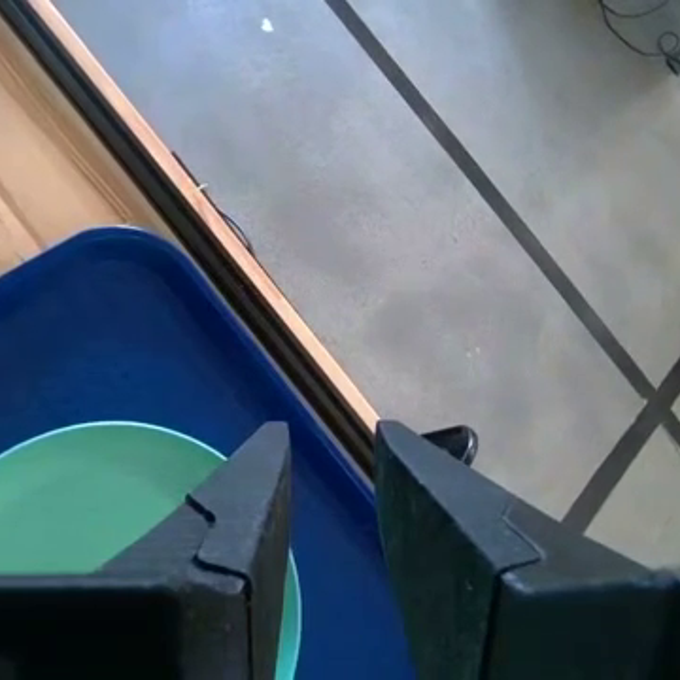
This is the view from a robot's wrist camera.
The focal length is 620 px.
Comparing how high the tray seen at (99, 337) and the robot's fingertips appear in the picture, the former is higher.
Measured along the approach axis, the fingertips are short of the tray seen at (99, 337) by 338 millimeters.
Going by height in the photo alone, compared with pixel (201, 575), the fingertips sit higher.
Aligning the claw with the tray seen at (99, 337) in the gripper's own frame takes 147 millimeters left and 104 millimeters down.
